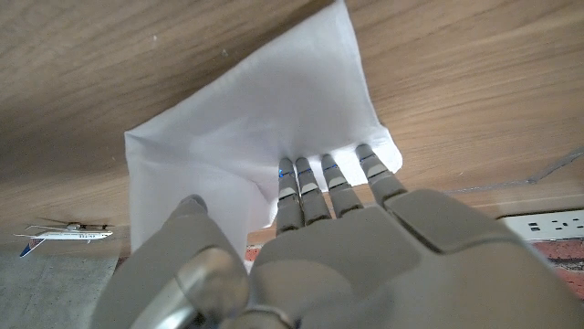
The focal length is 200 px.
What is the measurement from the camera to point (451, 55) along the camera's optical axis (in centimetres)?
10.6

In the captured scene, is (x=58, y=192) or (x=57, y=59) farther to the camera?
(x=58, y=192)

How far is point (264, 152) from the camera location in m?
0.159

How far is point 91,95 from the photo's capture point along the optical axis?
0.124 metres

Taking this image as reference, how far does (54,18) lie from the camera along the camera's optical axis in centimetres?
8.9

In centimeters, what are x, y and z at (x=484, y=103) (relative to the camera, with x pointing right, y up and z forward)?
(13.0, 4.0, 13.4)

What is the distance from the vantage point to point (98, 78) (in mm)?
114

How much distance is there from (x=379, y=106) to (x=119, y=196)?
287 millimetres

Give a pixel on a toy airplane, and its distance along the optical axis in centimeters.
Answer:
[64,234], 36.6 centimeters

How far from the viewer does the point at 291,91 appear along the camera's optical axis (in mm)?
115

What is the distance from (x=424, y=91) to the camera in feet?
0.411

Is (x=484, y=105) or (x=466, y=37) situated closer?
(x=466, y=37)

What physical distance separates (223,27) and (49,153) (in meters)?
0.194

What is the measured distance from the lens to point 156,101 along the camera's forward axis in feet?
0.417

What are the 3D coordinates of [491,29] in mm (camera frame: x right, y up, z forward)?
(97, 61, 96)

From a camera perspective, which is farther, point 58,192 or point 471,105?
point 58,192

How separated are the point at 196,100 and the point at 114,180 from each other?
0.530 feet
